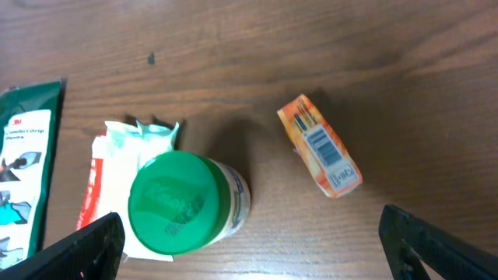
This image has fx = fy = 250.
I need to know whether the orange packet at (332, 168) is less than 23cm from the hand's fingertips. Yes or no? yes
